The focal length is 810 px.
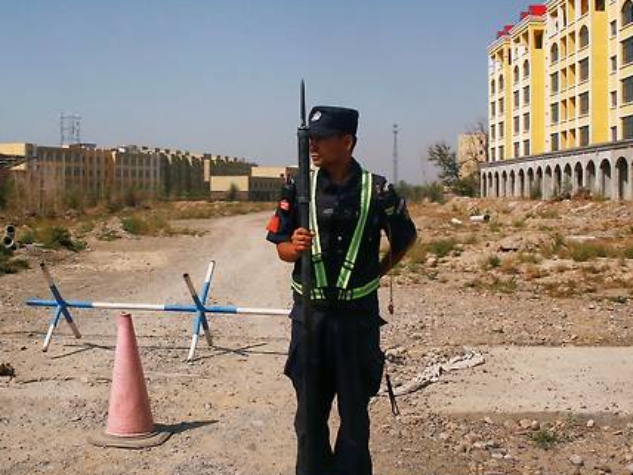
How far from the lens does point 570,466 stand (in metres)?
5.25

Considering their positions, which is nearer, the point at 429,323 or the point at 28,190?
the point at 429,323

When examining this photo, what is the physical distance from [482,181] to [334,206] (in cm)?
7338

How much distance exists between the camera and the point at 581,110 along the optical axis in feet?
177

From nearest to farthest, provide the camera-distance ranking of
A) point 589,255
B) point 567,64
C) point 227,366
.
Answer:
point 227,366 < point 589,255 < point 567,64

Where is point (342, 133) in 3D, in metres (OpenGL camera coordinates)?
(0.13, 0.54, -4.22)

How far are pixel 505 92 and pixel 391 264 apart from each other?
7039cm

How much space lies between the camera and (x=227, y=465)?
520cm

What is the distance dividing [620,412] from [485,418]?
3.35ft

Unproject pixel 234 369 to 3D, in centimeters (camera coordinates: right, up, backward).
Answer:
(-82, -131, -815)

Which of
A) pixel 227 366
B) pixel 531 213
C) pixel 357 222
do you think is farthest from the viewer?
pixel 531 213

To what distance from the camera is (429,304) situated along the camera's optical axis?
522 inches

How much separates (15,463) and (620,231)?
1094 inches

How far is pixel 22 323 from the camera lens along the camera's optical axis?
1142 centimetres

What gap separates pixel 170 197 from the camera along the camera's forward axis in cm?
7309

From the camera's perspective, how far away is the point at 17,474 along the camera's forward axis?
510 centimetres

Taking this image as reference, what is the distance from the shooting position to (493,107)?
2989 inches

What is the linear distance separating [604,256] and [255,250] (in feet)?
33.6

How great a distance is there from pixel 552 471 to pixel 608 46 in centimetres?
4927

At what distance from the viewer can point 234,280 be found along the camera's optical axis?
57.4ft

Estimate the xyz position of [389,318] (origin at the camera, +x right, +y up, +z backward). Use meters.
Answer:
(1.05, -1.16, -11.66)

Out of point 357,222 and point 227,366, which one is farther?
point 227,366

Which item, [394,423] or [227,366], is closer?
[394,423]
